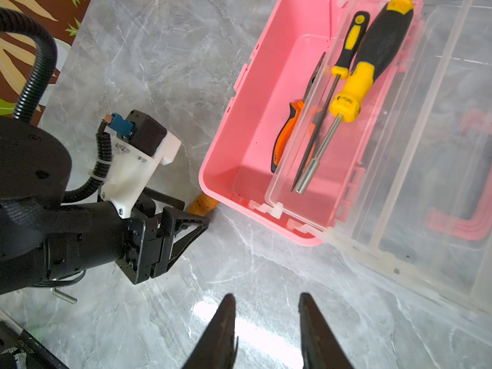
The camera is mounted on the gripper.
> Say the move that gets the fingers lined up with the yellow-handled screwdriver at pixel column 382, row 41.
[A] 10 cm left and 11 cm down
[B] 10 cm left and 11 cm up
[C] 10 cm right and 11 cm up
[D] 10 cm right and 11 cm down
[C]
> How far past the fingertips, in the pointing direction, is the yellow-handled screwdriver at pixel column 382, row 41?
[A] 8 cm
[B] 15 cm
[B]
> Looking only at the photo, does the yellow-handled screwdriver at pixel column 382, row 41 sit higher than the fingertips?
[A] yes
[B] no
[A]
